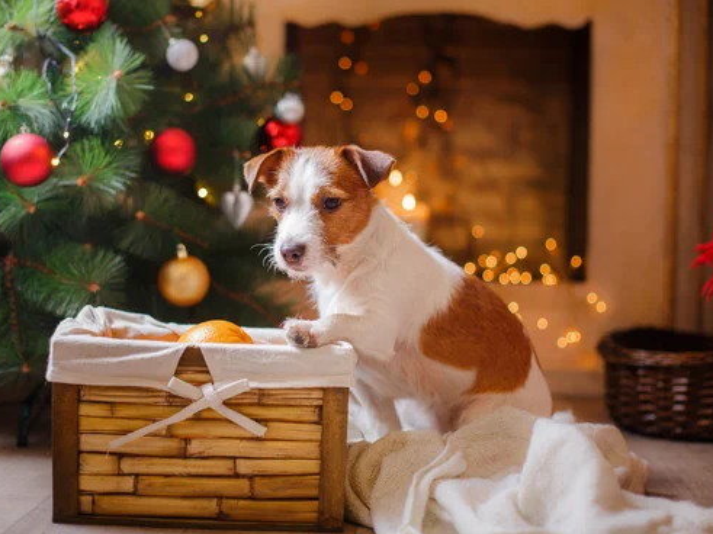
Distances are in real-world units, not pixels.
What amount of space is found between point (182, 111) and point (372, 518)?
1412 millimetres

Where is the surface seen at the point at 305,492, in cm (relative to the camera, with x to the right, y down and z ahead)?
(-11, 47, 170)

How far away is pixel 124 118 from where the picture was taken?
2.27m

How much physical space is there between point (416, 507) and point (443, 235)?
213cm

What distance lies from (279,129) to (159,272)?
610 millimetres

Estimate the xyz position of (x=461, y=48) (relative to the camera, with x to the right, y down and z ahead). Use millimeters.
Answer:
(457, -957, 3571)

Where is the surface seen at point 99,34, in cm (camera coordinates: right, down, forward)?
(-74, -67, 230)

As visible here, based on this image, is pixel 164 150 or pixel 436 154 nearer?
pixel 164 150

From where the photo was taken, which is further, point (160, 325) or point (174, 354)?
point (160, 325)

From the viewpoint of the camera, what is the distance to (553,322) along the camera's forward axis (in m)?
3.53

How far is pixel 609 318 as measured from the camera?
139 inches

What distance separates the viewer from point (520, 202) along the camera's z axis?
3.68 m

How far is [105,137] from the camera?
7.65 ft

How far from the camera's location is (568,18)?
136 inches

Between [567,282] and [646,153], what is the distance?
64 centimetres

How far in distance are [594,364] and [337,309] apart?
6.33 feet

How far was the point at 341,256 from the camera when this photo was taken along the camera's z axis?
197cm

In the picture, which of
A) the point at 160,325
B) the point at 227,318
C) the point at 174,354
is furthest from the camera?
the point at 227,318

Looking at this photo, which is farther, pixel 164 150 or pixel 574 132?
pixel 574 132

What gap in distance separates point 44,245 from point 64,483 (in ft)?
2.81

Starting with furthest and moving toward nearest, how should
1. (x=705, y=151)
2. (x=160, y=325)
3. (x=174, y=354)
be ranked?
(x=705, y=151), (x=160, y=325), (x=174, y=354)

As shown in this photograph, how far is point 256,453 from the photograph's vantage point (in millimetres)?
1679

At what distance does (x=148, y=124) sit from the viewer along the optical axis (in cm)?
242
